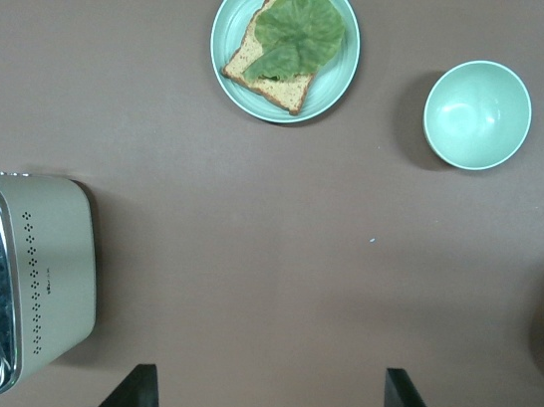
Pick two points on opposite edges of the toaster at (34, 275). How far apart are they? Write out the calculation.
Real size ≈ 24.0 cm
Endpoints: (34, 175), (34, 371)
Apparent size = 371 - 175 = 196 px
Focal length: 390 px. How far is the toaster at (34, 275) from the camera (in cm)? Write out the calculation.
Distance from the camera = focal length * real size / apparent size = 390 * 24.0 / 196 = 47.8 cm
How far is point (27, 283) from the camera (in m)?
0.428
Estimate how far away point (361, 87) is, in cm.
53.6
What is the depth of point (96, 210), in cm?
57.3
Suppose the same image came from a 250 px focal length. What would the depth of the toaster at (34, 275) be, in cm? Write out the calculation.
Distance from the camera = focal length * real size / apparent size = 250 * 24.0 / 196 = 30.6 cm
